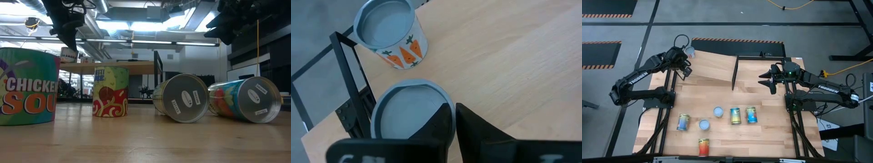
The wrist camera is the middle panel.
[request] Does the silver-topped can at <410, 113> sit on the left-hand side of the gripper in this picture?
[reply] Yes.
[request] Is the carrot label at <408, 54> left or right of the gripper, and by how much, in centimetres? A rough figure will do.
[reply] 4 to the left
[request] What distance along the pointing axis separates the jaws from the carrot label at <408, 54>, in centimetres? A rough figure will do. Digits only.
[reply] 7
